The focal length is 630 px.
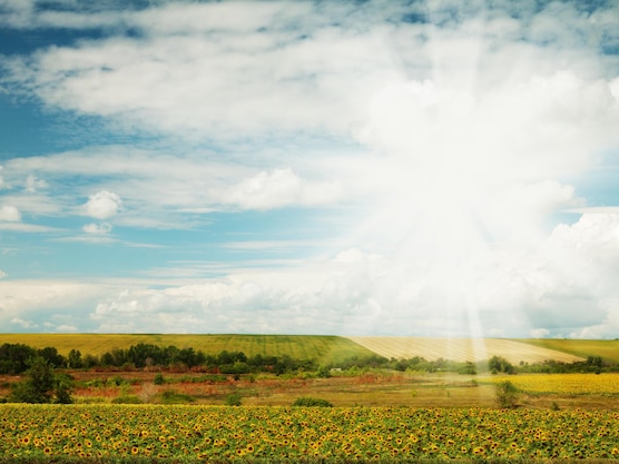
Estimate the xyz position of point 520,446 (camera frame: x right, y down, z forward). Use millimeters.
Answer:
(6981, 7115, 20741)

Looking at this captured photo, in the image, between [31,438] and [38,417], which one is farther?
[38,417]

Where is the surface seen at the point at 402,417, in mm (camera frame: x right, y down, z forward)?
(3767, 7538, 25453)

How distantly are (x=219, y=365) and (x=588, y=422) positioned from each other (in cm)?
5417

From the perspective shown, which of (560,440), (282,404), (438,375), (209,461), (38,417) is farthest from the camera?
(438,375)

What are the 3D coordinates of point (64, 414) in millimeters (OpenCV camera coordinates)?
(-10571, 7870, 27241)

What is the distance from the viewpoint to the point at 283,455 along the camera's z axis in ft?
62.7

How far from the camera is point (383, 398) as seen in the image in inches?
1865

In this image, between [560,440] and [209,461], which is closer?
[209,461]

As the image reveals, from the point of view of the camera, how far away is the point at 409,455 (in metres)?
19.5

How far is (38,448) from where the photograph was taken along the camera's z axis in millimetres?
19761

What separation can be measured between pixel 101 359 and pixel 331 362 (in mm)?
28061

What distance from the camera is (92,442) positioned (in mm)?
20948

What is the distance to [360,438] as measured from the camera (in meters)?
21.1

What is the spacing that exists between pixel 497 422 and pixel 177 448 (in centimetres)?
1201

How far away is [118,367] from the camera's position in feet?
245

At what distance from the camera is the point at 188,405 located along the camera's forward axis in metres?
34.4

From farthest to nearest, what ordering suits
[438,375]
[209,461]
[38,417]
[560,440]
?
[438,375] > [38,417] > [560,440] > [209,461]

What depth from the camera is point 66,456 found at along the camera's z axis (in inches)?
705

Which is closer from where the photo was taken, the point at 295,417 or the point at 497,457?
the point at 497,457

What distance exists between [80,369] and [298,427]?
57136mm

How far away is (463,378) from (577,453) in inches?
1565

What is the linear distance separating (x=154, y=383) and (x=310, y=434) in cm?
3964
